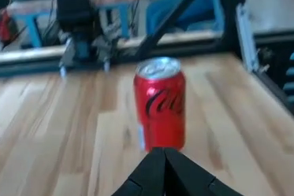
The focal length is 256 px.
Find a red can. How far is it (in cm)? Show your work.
Location: (161, 114)
Edges: (136, 105), (184, 103)
Span in the image = √((184 - 136)² + (105 - 103)²) = 48 px
Real span ≈ 6.1 cm
Distance from the camera = focal length × real span / span in the image = 256 × 6.1 / 48 = 32.5 cm
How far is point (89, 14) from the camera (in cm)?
55.5
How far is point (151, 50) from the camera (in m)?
0.639
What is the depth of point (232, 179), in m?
0.315
